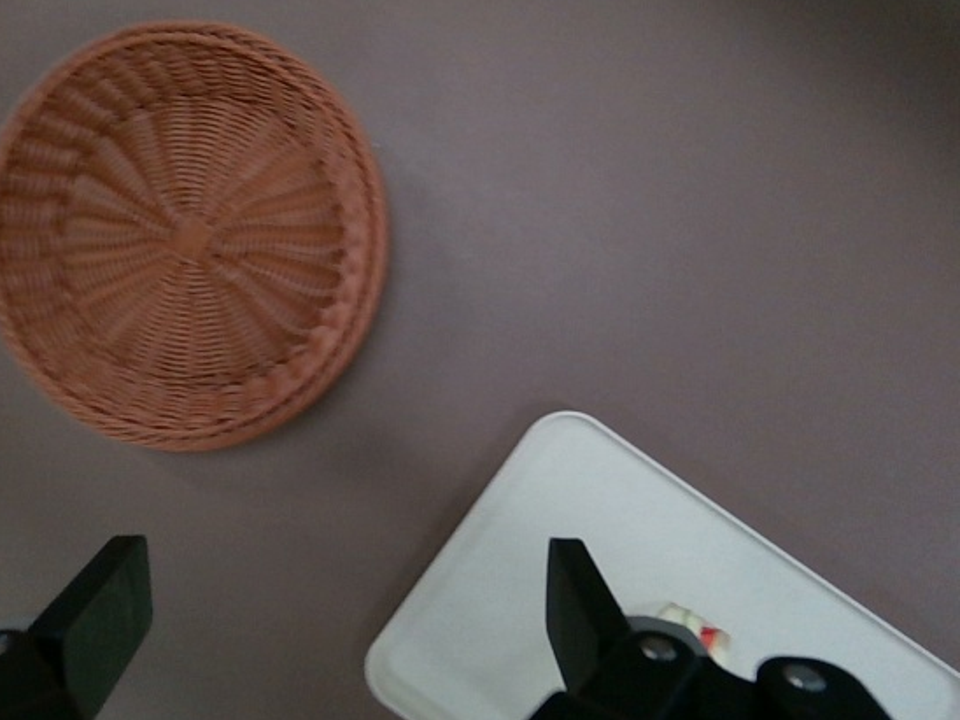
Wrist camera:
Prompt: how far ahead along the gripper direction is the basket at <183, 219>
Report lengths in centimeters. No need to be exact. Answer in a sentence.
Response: Measured along the approach axis, the fingertips are short of the basket at <183, 219> by 36 cm.

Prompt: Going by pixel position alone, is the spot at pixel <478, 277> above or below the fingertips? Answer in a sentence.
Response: In the shot, the spot at pixel <478, 277> is above the fingertips.

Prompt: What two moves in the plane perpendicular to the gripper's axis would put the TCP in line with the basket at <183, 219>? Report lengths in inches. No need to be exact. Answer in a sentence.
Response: The in-plane displacement from the gripper axis to the basket at <183, 219> amounts to 6 in left and 3 in up.

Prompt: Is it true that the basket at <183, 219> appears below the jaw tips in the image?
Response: No.

